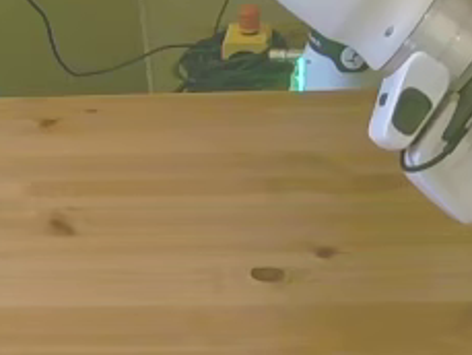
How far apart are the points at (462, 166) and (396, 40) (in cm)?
10.4
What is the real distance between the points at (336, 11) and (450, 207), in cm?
16.1
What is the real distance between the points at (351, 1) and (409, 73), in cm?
6.4
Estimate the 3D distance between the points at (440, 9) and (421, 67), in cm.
4.1
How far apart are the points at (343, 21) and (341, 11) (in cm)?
0.8
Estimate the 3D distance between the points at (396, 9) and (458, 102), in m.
0.08
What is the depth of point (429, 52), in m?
0.56
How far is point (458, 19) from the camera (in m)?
0.56
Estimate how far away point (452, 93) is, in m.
0.58
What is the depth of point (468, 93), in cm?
58.1
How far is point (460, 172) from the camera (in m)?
0.59
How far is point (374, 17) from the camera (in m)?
0.56
